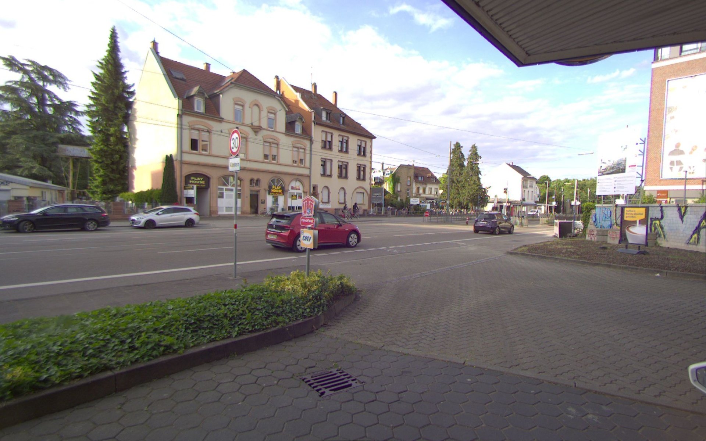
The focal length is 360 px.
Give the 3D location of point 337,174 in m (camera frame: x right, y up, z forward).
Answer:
(-2.43, 6.41, 48.91)

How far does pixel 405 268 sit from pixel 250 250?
576cm

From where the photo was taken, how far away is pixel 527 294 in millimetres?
6912

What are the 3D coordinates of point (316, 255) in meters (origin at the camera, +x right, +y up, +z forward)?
(-1.35, -1.08, 12.38)

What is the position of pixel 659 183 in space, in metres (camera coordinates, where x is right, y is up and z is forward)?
(27.14, 3.41, 32.32)

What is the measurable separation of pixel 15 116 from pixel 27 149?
9230 millimetres

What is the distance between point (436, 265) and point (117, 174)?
41895mm

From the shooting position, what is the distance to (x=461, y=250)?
48.6 feet

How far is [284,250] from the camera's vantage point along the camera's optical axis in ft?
43.5

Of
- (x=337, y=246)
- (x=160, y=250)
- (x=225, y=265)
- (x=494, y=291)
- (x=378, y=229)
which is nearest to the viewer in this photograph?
(x=494, y=291)

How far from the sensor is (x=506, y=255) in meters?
12.9

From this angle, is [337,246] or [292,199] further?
[292,199]

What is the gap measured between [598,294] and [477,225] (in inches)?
756

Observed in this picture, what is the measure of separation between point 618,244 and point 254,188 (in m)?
33.2

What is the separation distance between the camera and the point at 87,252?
37.4ft

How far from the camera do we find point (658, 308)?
5.70 m

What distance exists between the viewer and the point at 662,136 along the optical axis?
32.2 m

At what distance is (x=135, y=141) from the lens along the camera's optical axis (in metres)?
38.5

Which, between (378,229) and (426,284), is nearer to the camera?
(426,284)

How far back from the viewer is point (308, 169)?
4450 cm

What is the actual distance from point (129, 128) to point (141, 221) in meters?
21.6

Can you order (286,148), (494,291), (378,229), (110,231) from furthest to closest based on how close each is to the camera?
(286,148) → (378,229) → (110,231) → (494,291)

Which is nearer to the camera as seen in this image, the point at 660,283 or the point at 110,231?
the point at 660,283
